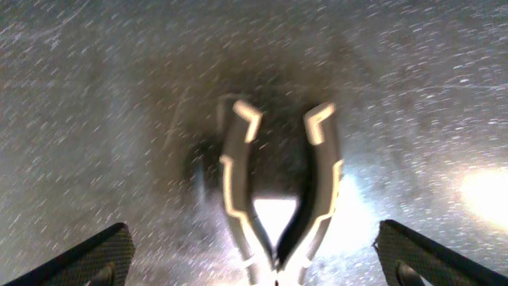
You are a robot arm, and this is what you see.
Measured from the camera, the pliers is 13.5 centimetres away.
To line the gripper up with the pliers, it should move 1.3 centimetres to the right and 4.4 centimetres down.
